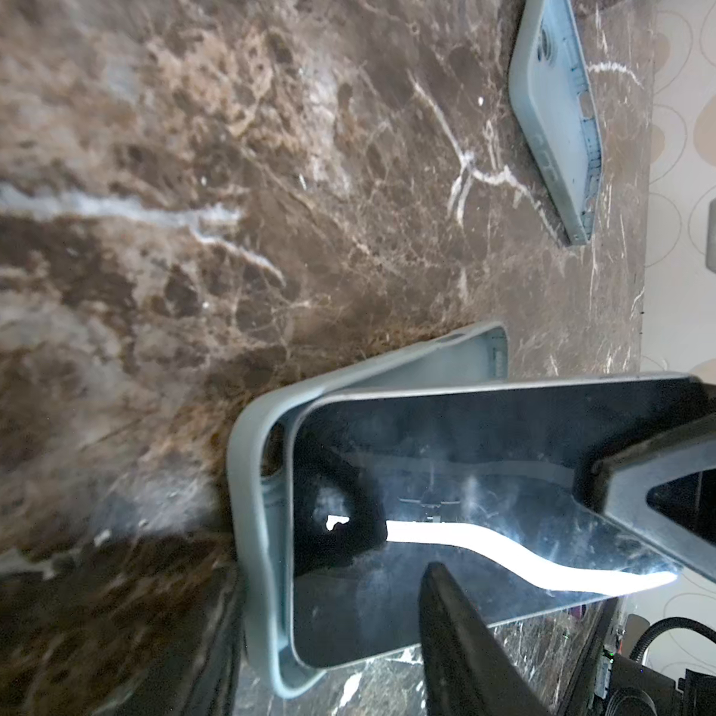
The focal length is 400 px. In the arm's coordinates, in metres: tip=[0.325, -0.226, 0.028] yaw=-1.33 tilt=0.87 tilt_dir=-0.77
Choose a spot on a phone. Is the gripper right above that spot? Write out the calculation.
Phone: pixel (477, 458)
Spot straight below the gripper: (315, 582)
Gap right in the picture ≈ 0.043 m
Gap up in the picture ≈ 0.023 m
Picture right, in the arm's axes = (cos(yaw), sin(yaw)) = (cos(-1.33), sin(-1.33)) = (0.238, -0.971)
Picture up, in the arm's axes = (-sin(yaw), cos(yaw)) = (0.971, 0.238)
Move = gap right * picture right + gap up * picture up = 0.043 * (0.238, -0.971) + 0.023 * (0.971, 0.238) = (0.033, -0.036) m
Target = tip + move = (0.325, -0.226) + (0.033, -0.036) = (0.358, -0.262) m
Length of the move = sqrt(0.033^2 + (-0.036)^2) = 0.049 m
Lined up (within 0.02 m)? 0.049 >= 0.02, so no
